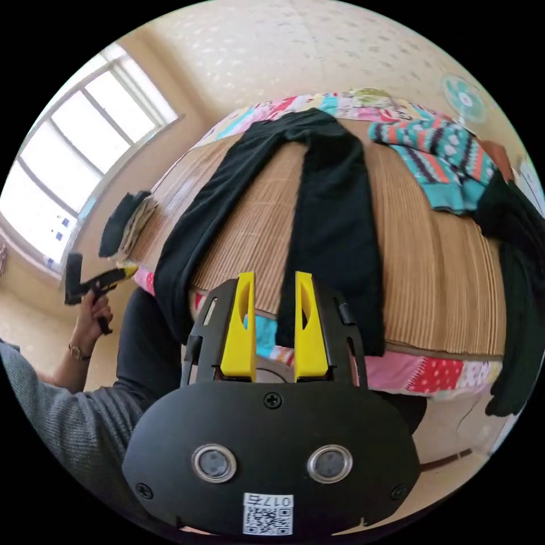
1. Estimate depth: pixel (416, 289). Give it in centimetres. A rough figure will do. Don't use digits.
twenty-three centimetres
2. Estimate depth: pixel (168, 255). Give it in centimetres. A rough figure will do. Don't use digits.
forty-two centimetres
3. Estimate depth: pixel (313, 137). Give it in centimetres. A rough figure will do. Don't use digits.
forty-one centimetres
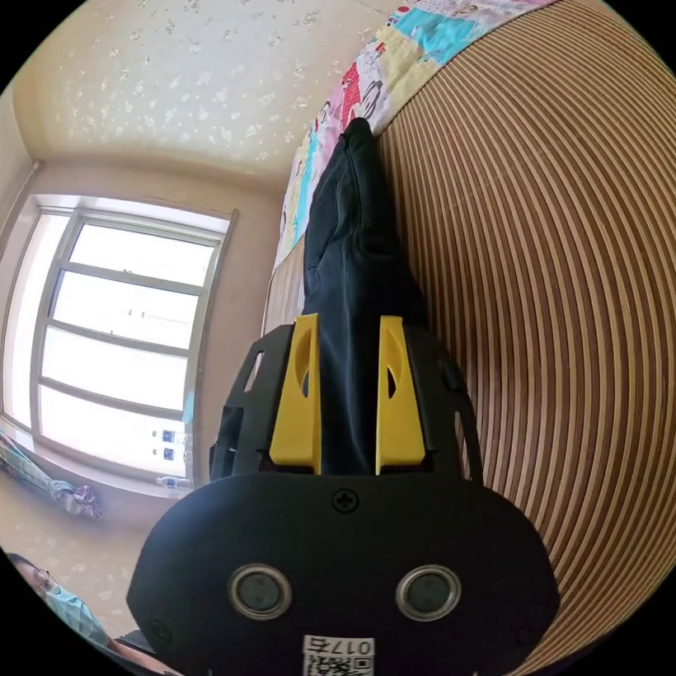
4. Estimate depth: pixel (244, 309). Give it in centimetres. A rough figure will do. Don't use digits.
one hundred fifty-nine centimetres
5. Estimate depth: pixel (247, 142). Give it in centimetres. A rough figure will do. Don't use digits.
one hundred fifteen centimetres
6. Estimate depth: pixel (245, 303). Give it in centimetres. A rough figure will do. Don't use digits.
one hundred sixty centimetres
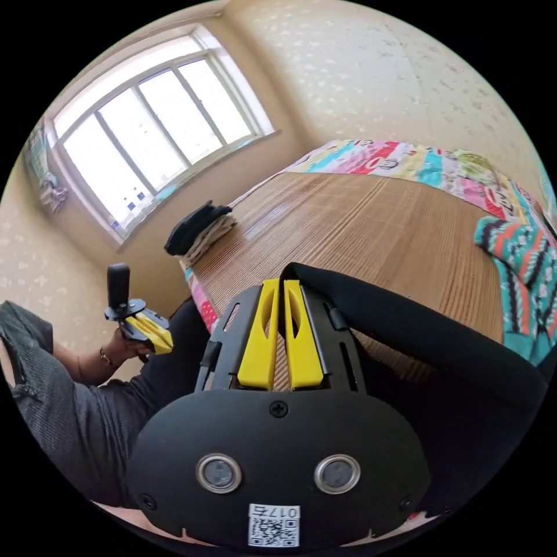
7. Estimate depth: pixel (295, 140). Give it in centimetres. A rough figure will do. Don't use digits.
one hundred sixty-one centimetres
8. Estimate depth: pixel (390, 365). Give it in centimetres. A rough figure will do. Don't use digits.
twenty-seven centimetres
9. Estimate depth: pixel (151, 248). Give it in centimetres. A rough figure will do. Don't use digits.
one hundred thirty-eight centimetres
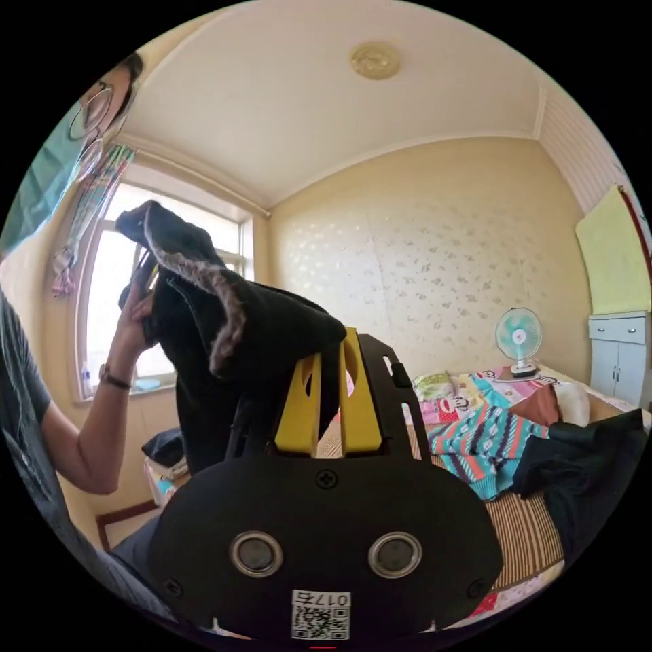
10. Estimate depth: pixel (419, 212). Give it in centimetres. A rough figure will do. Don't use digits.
one hundred seventy-nine centimetres
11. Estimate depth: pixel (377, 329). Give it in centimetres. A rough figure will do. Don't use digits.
two hundred fourteen centimetres
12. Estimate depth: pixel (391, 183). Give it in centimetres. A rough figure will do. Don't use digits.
one hundred ninety centimetres
